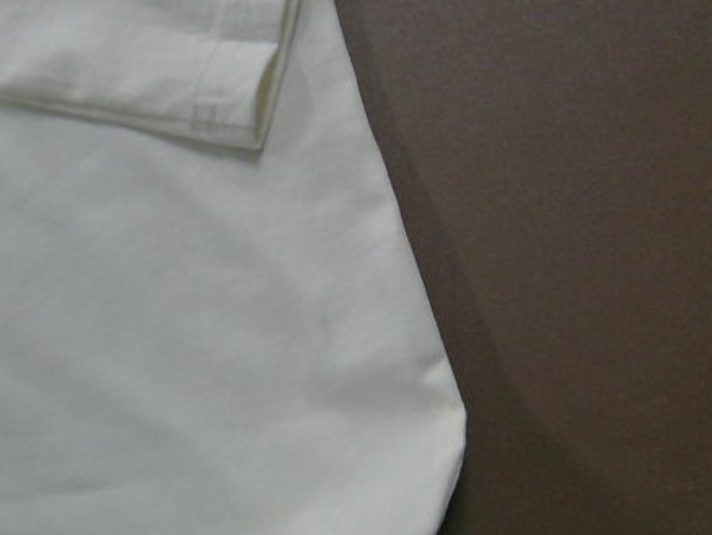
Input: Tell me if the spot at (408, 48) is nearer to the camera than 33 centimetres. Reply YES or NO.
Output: YES.
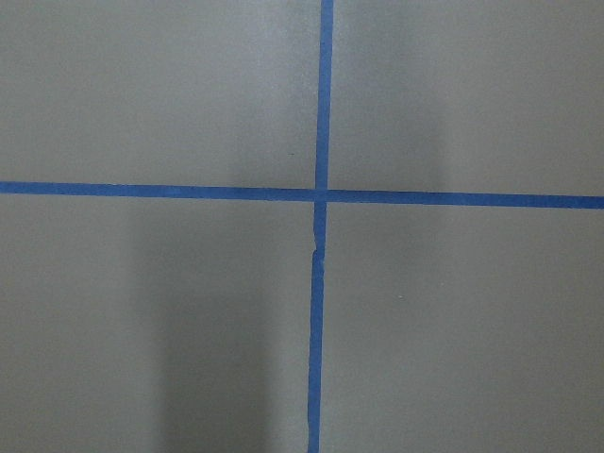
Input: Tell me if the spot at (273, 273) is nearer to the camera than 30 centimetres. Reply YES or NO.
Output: NO.
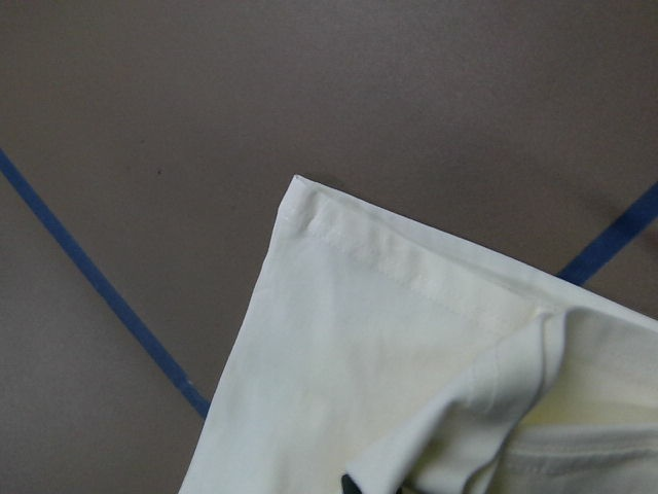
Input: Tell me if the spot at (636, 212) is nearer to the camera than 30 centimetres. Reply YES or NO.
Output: YES.
